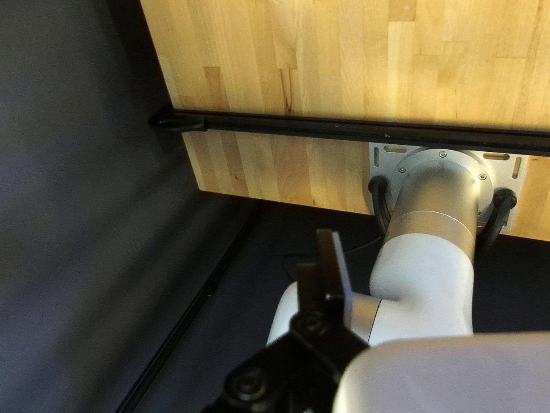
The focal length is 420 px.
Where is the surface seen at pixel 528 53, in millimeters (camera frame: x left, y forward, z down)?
(-256, 418, -155)

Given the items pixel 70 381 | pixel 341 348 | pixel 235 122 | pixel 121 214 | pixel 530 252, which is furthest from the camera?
pixel 530 252

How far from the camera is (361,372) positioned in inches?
2.97

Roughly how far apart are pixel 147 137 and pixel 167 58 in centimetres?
23.7

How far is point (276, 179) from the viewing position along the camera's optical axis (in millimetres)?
661

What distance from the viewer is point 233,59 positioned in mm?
562

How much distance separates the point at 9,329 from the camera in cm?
59.0

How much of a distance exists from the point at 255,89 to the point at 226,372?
52.2cm

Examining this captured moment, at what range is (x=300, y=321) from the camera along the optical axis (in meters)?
0.10

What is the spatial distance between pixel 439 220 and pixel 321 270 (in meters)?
0.33

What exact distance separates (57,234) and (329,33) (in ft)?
1.62

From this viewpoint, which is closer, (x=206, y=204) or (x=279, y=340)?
(x=279, y=340)

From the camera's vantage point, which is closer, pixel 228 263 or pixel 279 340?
pixel 279 340

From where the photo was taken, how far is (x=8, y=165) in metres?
0.58

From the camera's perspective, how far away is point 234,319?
88.2 centimetres

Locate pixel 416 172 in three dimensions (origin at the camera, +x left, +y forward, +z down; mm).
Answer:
(-173, 506, -42)

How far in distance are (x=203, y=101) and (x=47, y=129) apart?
0.768 ft

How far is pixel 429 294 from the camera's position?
13.77 inches

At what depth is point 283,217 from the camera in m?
1.14

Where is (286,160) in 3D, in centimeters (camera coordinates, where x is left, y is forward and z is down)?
(-1.7, 63.0, -6.9)

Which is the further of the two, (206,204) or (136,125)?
(206,204)

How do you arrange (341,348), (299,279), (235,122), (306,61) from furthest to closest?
1. (235,122)
2. (306,61)
3. (299,279)
4. (341,348)

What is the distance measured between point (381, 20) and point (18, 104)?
0.49 m
